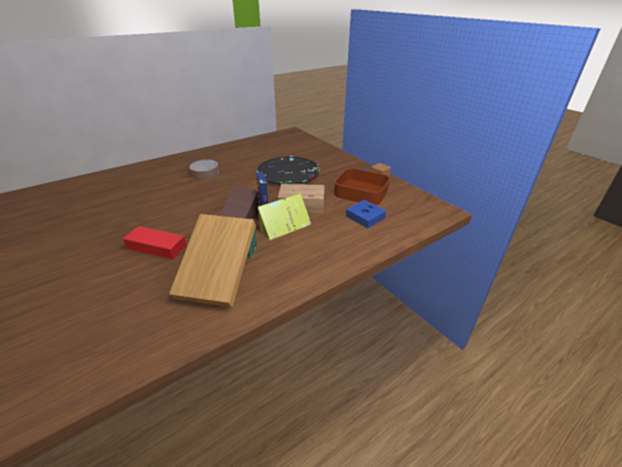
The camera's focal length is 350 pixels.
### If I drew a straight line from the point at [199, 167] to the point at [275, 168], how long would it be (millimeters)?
about 227 mm

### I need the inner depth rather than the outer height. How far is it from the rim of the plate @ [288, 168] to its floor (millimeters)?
about 11 mm

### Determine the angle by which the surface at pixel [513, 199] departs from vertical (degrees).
about 0 degrees

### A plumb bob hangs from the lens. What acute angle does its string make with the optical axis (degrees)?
about 54 degrees

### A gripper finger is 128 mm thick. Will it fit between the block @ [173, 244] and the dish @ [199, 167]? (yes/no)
yes

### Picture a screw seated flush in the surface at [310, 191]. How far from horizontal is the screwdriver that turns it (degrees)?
about 90 degrees

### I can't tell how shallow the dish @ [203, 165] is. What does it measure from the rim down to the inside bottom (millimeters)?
about 24 mm

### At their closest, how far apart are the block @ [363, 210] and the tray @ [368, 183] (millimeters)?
about 16 mm

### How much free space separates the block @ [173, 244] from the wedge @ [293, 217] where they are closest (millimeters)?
about 162 mm

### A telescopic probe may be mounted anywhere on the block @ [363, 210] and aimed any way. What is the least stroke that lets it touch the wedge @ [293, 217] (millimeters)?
about 90 mm

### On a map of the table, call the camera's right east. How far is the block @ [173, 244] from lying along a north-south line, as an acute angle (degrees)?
about 73 degrees

